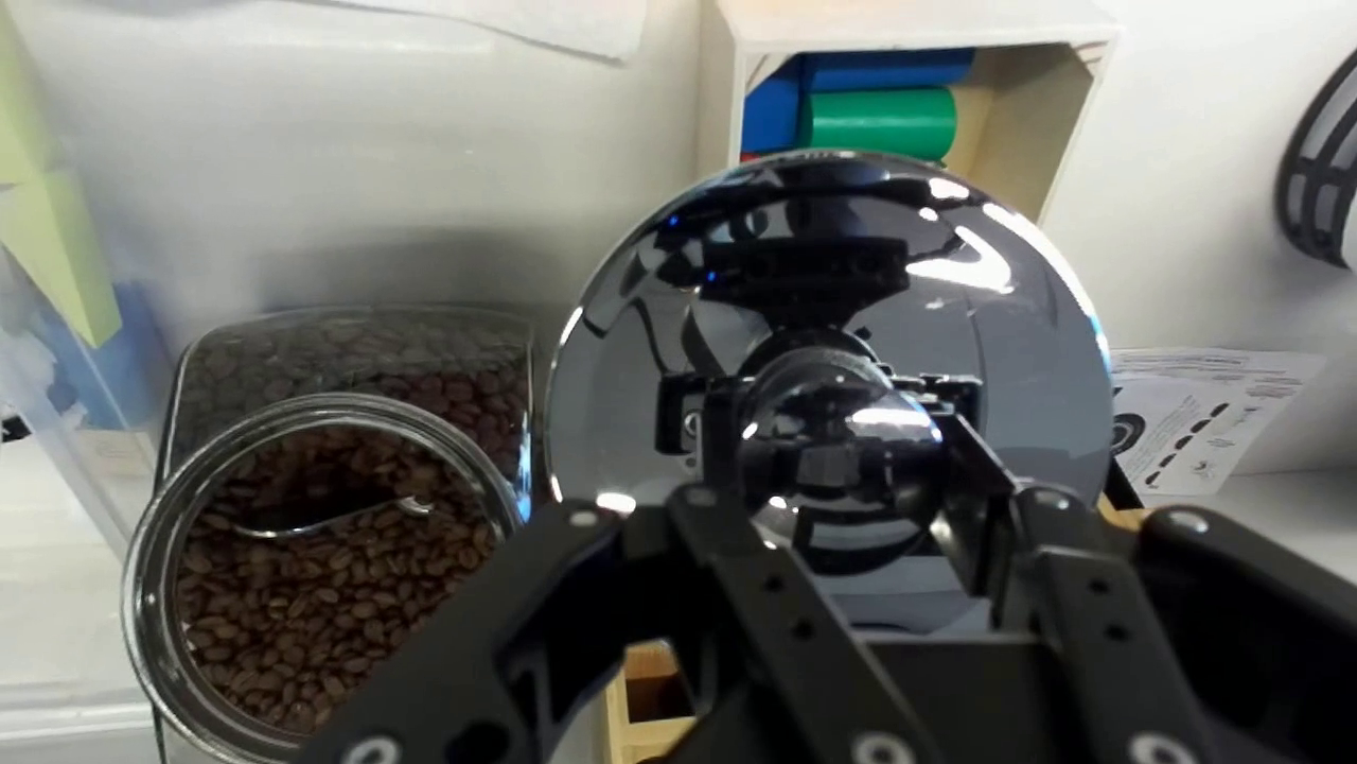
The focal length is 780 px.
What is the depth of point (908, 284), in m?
0.182
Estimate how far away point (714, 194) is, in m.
0.178
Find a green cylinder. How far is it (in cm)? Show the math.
Pixel: (869, 120)
Edge pixels: (799, 124), (956, 124)
Span in the image = 956 - 799 = 157 px
Physical span: about 6.3 cm
Distance from the camera = focal length * physical span / span in the image = 780 * 6.3 / 157 = 31.3 cm
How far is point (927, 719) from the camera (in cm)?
8.2
